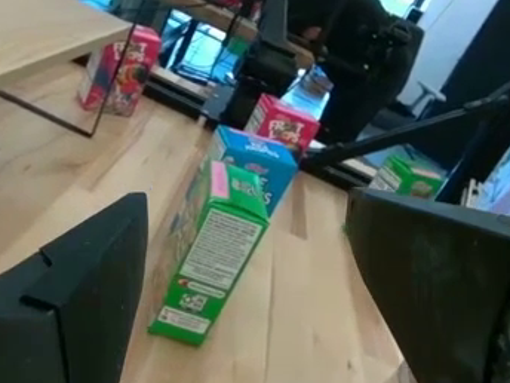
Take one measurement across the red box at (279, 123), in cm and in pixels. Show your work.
Physical span ~ 8.4 cm
Edges: (253, 110), (311, 139)
Span in pixels = sqrt((311 - 253)**2 + (139 - 110)**2) = 65 px
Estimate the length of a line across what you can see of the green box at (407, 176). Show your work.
Physical span ~ 8.2 cm
Edges: (379, 170), (441, 184)
Span in pixels = sqrt((441 - 379)**2 + (184 - 170)**2) = 64 px
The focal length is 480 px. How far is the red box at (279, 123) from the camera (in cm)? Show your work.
Depth = focal length * physical span / span in pixels = 480 * 8.4 / 65 = 62.0 cm
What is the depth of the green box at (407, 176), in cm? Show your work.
Depth = focal length * physical span / span in pixels = 480 * 8.2 / 64 = 61.5 cm
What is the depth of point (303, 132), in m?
0.617
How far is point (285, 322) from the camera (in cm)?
43.1
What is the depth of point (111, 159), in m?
0.560
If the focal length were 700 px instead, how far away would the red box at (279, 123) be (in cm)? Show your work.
Depth = focal length * physical span / span in pixels = 700 * 8.4 / 65 = 90.5 cm
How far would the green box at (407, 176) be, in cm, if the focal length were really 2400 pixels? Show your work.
Depth = focal length * physical span / span in pixels = 2400 * 8.2 / 64 = 307.5 cm
